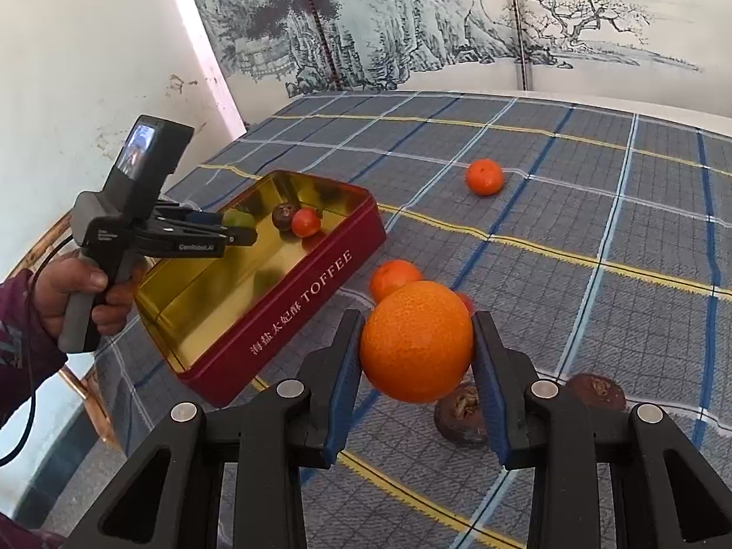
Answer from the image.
In a nearest-first ordering of the orange at pixel (415, 348) and the dark brown fruit at pixel (597, 391) by distance from the camera, would placing the dark brown fruit at pixel (597, 391) first be wrong or correct?
=> Wrong
Which vertical line of a 3x3 composition grid lies closer to the dark brown fruit at pixel (597, 391): left or right?
=> Right
Does reaching the dark brown fruit at pixel (597, 391) with the camera take a longer move than reaching the orange at pixel (415, 348)?
=> Yes
Would shifting the orange at pixel (415, 348) a little to the left in the picture bring it closer to the dark brown fruit at pixel (597, 391) there?
=> No
